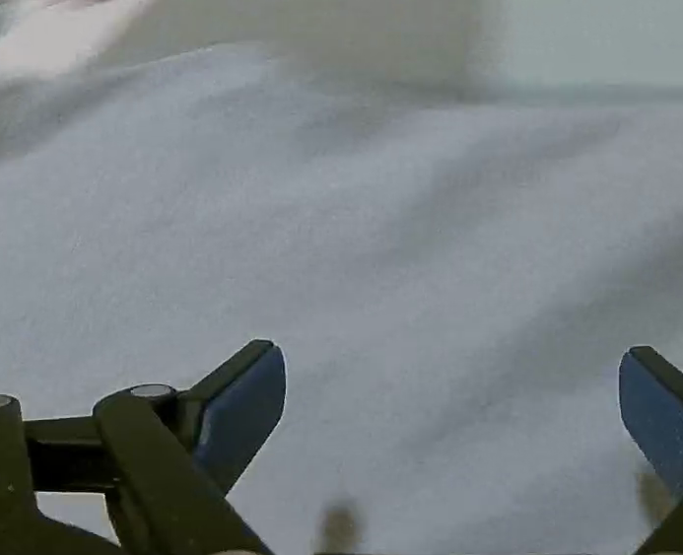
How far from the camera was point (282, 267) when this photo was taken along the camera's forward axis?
0.863 feet

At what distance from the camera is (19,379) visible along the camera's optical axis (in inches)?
9.45

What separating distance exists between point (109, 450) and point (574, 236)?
197 millimetres

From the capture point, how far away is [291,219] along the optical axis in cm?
28.0

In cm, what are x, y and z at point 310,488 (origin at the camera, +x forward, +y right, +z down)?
(19.9, -1.0, 5.8)

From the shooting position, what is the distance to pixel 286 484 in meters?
0.201

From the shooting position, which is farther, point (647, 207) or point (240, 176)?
point (240, 176)

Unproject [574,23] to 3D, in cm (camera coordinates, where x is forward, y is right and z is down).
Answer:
(40.5, 13.7, -15.2)

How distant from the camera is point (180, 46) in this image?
16.58 inches

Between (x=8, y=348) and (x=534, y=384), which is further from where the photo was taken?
(x=8, y=348)

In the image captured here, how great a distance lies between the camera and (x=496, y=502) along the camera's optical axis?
18.4 cm

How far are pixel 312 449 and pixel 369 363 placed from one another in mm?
35

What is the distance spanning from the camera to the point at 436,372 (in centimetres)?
22.2

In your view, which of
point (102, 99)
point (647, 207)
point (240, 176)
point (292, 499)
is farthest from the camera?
point (102, 99)

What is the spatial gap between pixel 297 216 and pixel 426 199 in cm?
5.0

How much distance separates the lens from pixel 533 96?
348 millimetres

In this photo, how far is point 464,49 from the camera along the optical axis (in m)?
0.389

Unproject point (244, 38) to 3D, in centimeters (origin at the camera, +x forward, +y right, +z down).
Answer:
(42.1, -6.0, -14.0)

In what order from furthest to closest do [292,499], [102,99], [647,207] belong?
1. [102,99]
2. [647,207]
3. [292,499]

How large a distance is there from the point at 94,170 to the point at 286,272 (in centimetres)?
12.0

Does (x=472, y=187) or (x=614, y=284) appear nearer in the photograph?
(x=614, y=284)

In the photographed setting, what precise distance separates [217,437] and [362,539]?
0.090m

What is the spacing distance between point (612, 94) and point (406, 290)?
177 millimetres
